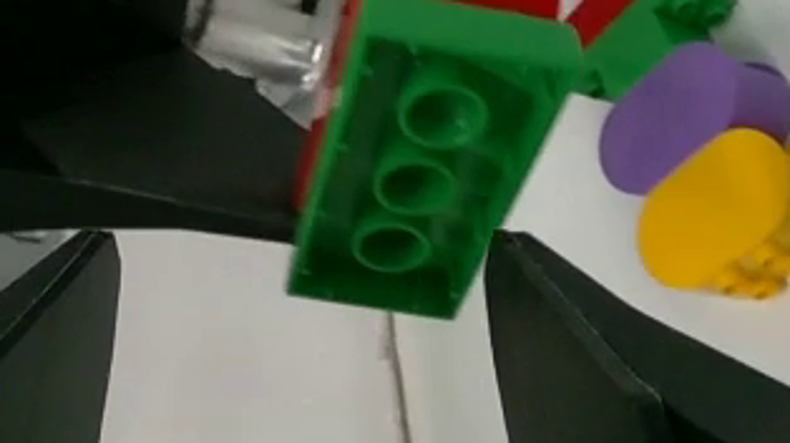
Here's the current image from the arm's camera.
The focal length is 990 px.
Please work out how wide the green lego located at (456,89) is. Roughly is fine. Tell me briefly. Best guess: 3 cm.
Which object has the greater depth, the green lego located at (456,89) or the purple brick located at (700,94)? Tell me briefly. The purple brick is further.
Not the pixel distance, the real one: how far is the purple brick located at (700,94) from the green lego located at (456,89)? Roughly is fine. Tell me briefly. Estimated: 22 cm.
